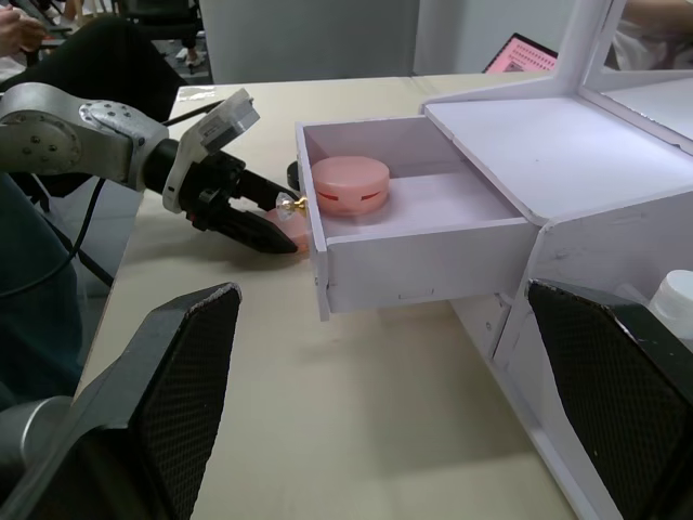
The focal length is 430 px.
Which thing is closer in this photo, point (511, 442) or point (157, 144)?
point (511, 442)

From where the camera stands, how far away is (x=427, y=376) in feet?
0.879

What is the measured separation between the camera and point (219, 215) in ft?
1.121

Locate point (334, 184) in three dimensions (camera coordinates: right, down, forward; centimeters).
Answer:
(-0.8, -4.5, 26.6)

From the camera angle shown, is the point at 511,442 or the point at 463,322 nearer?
the point at 511,442

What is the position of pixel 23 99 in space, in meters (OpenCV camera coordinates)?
(-0.238, -0.115, 0.307)

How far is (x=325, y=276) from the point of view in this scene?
0.200 metres

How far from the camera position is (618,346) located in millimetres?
70

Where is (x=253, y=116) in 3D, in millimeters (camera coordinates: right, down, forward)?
(-68, -102, 309)

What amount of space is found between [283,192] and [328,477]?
0.244 metres

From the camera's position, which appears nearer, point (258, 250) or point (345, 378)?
point (345, 378)

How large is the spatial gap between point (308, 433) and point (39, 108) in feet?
0.978

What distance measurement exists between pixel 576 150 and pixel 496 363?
138 millimetres

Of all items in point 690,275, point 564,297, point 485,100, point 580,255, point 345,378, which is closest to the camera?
point 564,297

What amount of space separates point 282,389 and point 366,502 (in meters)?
0.081

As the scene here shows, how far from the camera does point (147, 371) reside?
62 millimetres

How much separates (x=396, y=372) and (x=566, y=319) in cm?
19.5

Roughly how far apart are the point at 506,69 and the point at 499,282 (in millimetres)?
1115

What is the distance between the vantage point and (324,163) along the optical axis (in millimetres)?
294

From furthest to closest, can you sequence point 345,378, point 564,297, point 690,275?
point 345,378 > point 690,275 > point 564,297

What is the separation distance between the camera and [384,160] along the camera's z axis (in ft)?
1.049

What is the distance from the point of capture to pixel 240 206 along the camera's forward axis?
416mm

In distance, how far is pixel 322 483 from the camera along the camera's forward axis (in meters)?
0.217
